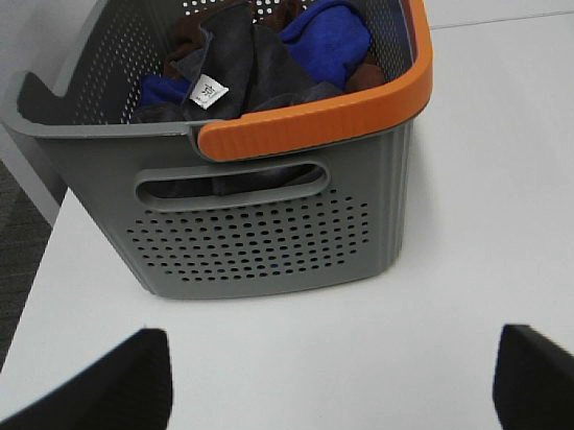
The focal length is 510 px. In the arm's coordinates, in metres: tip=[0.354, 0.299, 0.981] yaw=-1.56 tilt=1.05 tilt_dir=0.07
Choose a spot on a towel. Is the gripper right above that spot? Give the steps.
Towel: pixel (238, 57)
Where the gripper would land: below the image
Gap right in the image ≈ -0.095 m
Gap up in the image ≈ 0.364 m
Image right, in the arm's axes = (cos(yaw), sin(yaw)) = (cos(-1.56), sin(-1.56)) = (0.011, -1.000)
Image up, in the arm's axes = (-sin(yaw), cos(yaw)) = (1.000, 0.011)
Move = gap right * image right + gap up * image up = -0.095 * (0.011, -1.000) + 0.364 * (1.000, 0.011) = (0.363, 0.099) m
Target = tip + move = (0.354, 0.299) + (0.363, 0.099) = (0.717, 0.398) m
Distance to move = sqrt(0.363^2 + 0.099^2) = 0.376 m
Lined up (within 0.02 m)? 0.376 >= 0.02, so no
